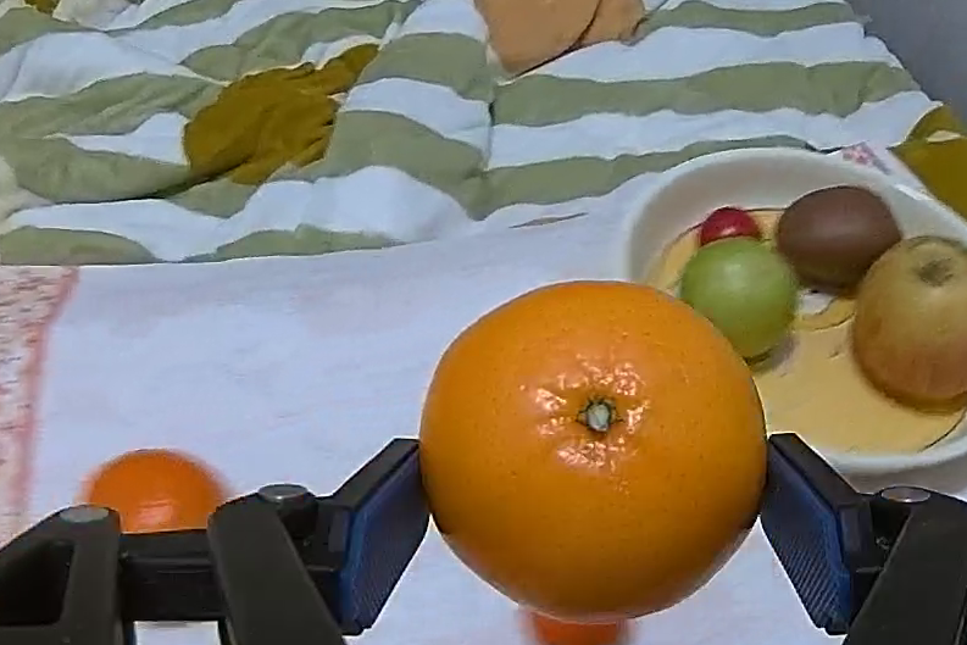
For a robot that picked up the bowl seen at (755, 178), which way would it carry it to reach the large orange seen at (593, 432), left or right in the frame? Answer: Left
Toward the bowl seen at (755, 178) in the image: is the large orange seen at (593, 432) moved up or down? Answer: Up
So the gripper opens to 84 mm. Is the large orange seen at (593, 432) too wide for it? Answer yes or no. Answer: No
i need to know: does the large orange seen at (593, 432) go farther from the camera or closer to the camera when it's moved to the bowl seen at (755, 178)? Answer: Farther
